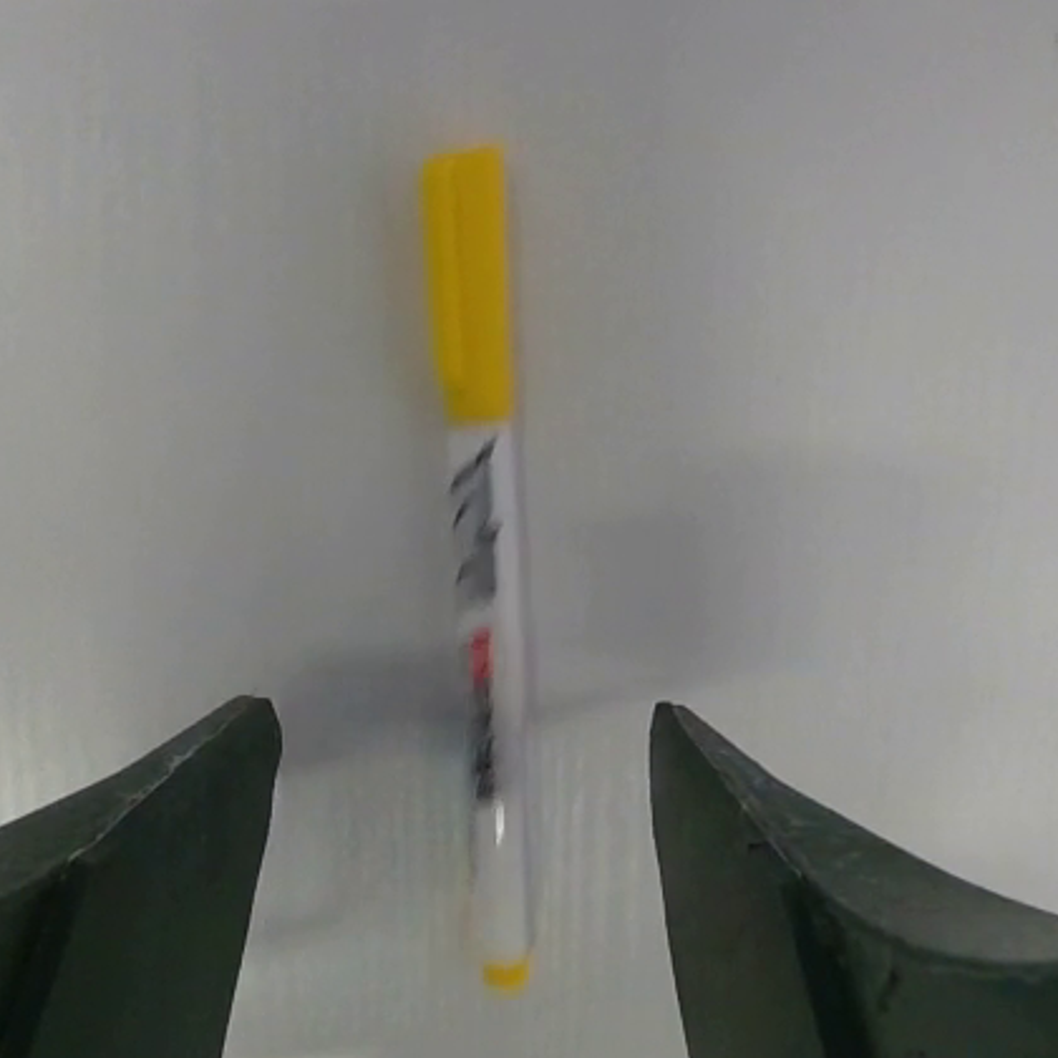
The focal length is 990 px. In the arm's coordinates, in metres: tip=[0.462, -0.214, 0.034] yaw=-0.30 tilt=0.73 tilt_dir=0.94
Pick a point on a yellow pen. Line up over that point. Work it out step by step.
Yellow pen: at (462, 182)
Spot straight below the gripper: (486, 701)
Gap right in the picture ≈ -0.005 m
Gap up in the picture ≈ 0.079 m
Picture right, in the arm's axes = (cos(yaw), sin(yaw)) = (cos(-0.30), sin(-0.30)) = (0.955, -0.296)
Picture up, in the arm's axes = (-sin(yaw), cos(yaw)) = (0.296, 0.955)
Move = gap right × picture right + gap up × picture up = -0.005 × (0.955, -0.296) + 0.079 × (0.296, 0.955) = (0.019, 0.077) m
Target = tip + move = (0.462, -0.214) + (0.019, 0.077) = (0.481, -0.137) m
Distance to move = √(0.019² + 0.077²) = 0.079 m
Lined up already (within 0.02 m)? 0.079 ≥ 0.02, so no
